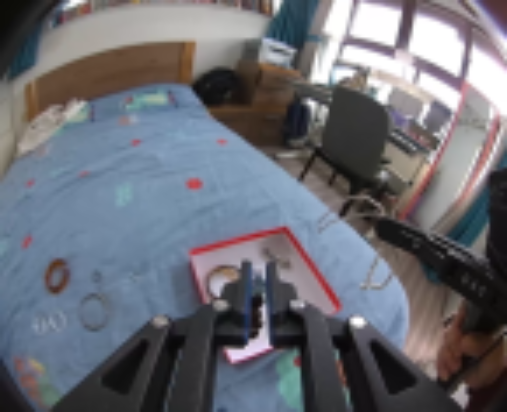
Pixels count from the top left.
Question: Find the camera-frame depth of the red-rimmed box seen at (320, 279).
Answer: 13.1 inches or so.

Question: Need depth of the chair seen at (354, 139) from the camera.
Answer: Somewhere near 35.0 inches.

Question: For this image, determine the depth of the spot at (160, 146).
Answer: I'd estimate 25.0 inches.

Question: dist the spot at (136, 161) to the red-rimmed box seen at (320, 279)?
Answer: It's about 24.7 inches.

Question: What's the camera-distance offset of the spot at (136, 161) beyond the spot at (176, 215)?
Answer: It's 4.6 inches farther away.

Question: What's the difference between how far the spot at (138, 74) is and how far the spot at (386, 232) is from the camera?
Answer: Around 34.9 inches deeper.

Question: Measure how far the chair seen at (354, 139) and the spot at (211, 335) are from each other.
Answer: Close to 42.6 inches.

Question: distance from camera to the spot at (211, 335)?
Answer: It's about 2.4 inches away.

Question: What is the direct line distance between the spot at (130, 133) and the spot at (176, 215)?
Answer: 23.3 inches

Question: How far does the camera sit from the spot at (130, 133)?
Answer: It's about 26.9 inches away.

